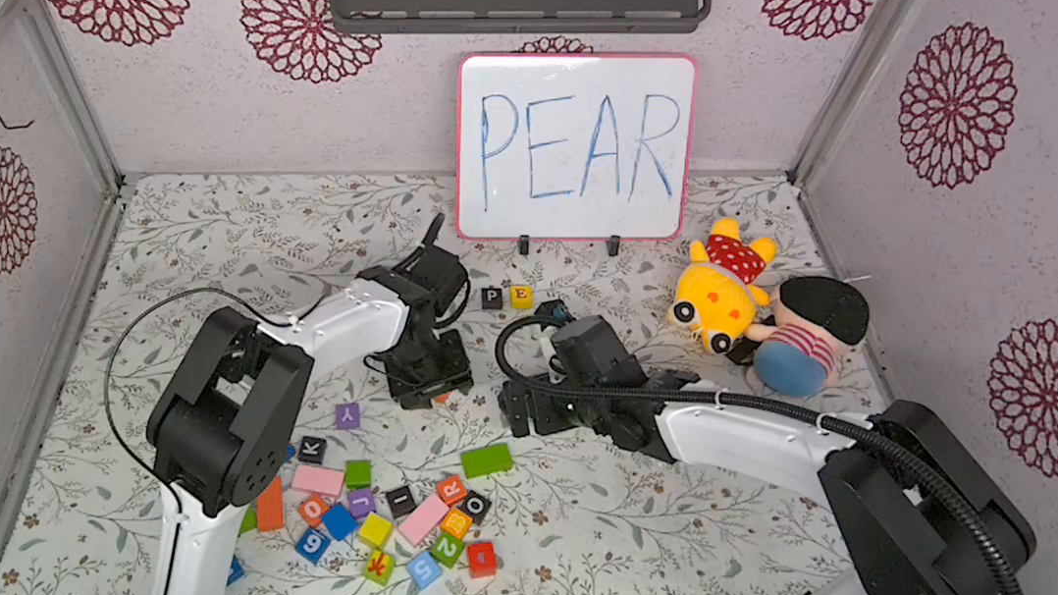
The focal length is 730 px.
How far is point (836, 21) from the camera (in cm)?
106.3
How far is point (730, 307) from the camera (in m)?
0.988
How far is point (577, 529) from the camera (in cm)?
86.9
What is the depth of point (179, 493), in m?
0.566
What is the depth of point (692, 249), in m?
1.071
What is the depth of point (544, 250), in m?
1.145
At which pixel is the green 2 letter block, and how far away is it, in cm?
(447, 549), 83.9 cm
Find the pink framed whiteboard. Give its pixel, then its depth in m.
(552, 146), 1.086 m
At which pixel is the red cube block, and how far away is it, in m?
(483, 560), 0.821 m
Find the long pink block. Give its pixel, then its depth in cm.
(427, 514), 87.0 cm
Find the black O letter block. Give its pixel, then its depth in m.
(475, 504), 0.872 m
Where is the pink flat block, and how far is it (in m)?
(324, 479), 0.894 m
